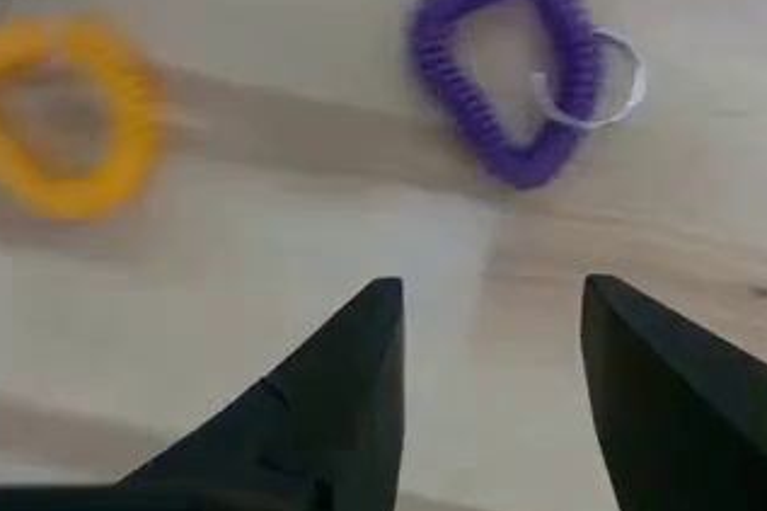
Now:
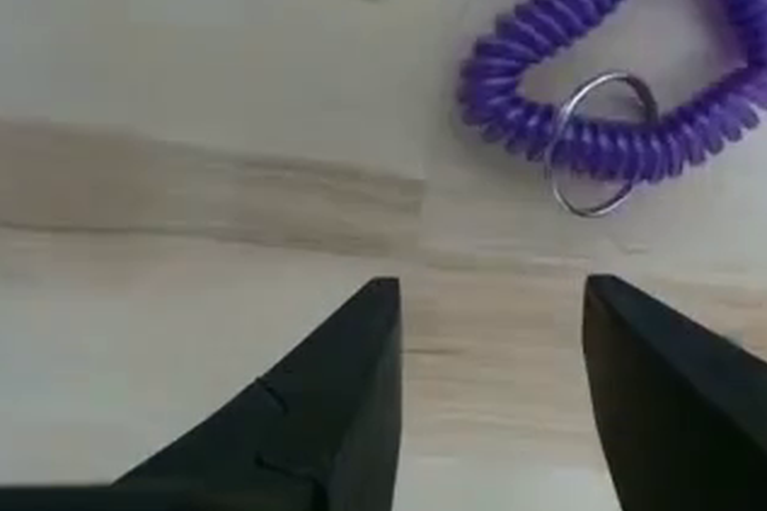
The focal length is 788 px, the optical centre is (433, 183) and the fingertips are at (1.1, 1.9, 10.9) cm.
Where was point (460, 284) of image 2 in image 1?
[563, 232]
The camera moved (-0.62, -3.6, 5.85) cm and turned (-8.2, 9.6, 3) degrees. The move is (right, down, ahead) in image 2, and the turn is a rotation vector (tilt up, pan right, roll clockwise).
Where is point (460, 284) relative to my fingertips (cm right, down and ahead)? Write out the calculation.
Match in image 1: (563, 232)
Lens distortion: small
With the camera's turn undone = (563, 232) rotated by (8.2, -9.6, -3) degrees = (429, 116)
Shift in y = 116 - 284 = -168 px
Pixels from centre = 116 - 183 = -67 px
Depth = (focal length * move down - pixels from centre * move ahead) / shift = (788 * (-3.6) - (-67) * 5.85) / (-168) = (-2836.8 - (-391.95)) / (-168) = -2444.85 / (-168) = 14.6 cm
Right of the camera = (x - centre x) * depth / focal length = (460 - 433) * 14.6 / 788 = 0.5 cm
Down from the camera = (y - centre y) * depth / focal length = (284 - 183) * 14.6 / 788 = 1.9 cm
From the fingertips = (right, down, depth) - fingertips = (0.5, 1.9, 14.6) - (1.1, 1.9, 10.9) = (-0.6, 0.0, 3.7) cm
Between the fingers? no
